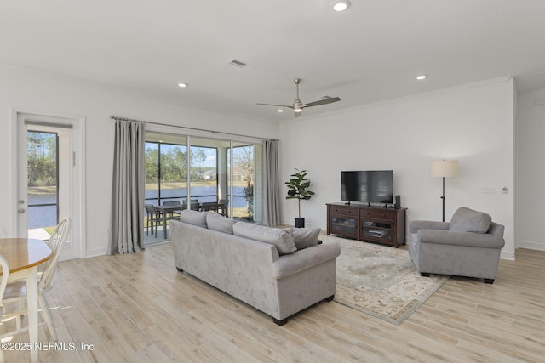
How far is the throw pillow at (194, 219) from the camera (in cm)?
387.1
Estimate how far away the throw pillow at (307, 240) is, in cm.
298.0
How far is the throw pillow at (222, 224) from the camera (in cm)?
340.4
